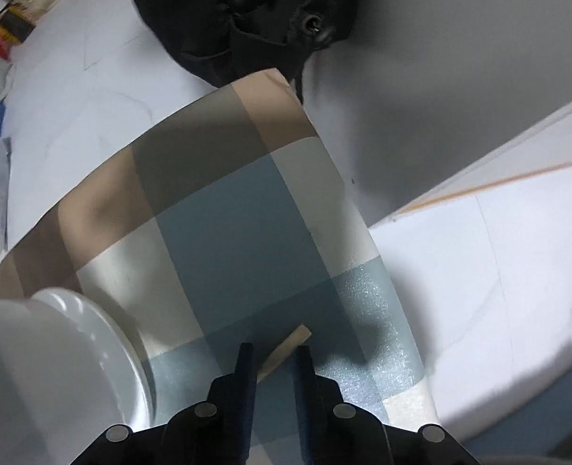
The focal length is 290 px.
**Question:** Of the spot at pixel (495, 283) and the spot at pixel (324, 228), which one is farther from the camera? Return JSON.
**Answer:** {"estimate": "spot at pixel (495, 283)"}

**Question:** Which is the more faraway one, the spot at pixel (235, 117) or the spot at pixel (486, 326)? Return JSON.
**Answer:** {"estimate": "spot at pixel (486, 326)"}

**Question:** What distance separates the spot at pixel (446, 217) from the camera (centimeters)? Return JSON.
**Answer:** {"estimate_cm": 58.6}

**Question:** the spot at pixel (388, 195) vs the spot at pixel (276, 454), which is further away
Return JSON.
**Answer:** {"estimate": "spot at pixel (388, 195)"}

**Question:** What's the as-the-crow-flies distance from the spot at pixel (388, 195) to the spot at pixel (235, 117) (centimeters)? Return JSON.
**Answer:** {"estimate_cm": 23.5}

